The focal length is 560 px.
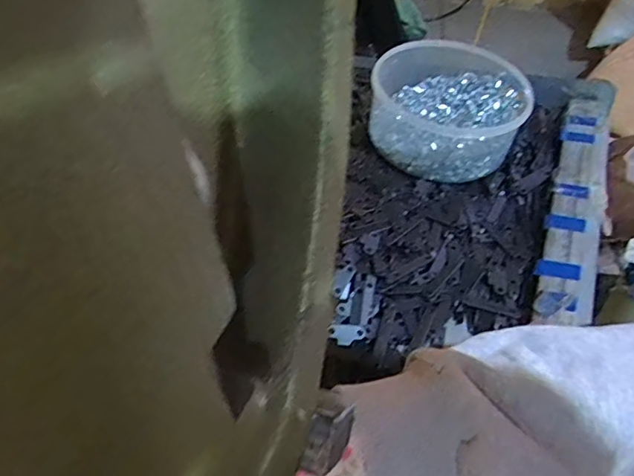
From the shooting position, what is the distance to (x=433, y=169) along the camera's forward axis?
52.8 centimetres

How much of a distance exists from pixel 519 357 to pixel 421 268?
0.482 ft

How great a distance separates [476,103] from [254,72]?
0.457 metres

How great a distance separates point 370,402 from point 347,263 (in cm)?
17.4

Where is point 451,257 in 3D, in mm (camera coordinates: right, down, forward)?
(113, 16, 468)

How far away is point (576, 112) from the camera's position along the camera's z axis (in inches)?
23.38

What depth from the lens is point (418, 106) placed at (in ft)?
1.896

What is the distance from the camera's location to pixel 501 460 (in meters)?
0.273

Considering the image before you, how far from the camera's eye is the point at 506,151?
1.770ft

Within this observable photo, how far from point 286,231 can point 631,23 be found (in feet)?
7.543

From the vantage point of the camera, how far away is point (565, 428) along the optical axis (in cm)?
29.1

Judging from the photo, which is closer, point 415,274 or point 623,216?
point 415,274

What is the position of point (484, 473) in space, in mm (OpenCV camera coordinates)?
(81, 114, 273)

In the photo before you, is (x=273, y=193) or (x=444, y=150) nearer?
(x=273, y=193)

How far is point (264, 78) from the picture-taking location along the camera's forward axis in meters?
0.144

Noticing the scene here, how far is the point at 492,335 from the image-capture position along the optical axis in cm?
34.9

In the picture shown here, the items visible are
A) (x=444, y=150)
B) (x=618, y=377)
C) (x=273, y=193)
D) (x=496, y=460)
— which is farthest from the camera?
(x=444, y=150)

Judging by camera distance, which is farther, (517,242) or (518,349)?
(517,242)

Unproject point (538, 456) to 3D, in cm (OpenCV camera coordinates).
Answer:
(11.3, 11.1, 28.5)

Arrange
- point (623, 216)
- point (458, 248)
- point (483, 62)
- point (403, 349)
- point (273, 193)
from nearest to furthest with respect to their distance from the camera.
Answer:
point (273, 193), point (403, 349), point (458, 248), point (483, 62), point (623, 216)

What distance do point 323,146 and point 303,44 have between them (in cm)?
2.5

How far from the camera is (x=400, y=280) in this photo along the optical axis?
447 mm
